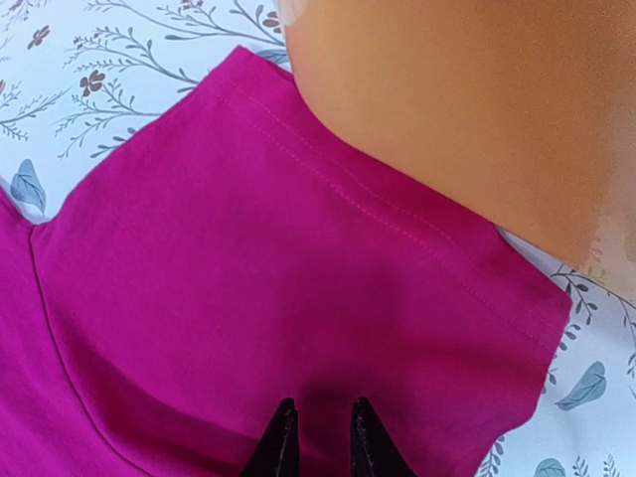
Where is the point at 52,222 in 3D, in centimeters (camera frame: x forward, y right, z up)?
(10.6, -10.7, 0.6)

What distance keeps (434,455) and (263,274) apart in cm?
8.6

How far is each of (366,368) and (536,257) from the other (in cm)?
7.7

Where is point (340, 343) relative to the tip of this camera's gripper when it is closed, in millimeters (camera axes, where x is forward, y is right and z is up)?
(7, 5, 20)

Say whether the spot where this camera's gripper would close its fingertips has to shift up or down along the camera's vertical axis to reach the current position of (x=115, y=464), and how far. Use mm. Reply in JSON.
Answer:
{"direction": "down", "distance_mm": 31}

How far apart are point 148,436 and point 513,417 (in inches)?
5.13

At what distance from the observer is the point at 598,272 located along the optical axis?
0.313 ft

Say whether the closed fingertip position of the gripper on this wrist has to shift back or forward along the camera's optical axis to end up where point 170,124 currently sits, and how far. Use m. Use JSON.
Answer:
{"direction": "forward", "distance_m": 0.021}

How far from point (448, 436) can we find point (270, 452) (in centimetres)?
6.6

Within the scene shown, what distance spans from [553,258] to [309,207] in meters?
0.097

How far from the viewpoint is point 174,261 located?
0.102 metres

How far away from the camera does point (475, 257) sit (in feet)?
0.357

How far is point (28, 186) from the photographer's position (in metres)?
0.109

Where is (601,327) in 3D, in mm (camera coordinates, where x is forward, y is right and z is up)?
(108, 123, -39)

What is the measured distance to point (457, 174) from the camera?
0.294 ft

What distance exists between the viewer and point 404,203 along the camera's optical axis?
110mm

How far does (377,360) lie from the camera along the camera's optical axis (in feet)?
0.330

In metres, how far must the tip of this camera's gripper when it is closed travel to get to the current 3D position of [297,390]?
0.011

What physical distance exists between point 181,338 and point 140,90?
0.324 feet

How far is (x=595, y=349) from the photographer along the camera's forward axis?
0.350 feet

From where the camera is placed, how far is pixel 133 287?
0.329ft

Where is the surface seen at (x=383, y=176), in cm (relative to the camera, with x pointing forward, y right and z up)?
(11.1, 2.1, 2.0)
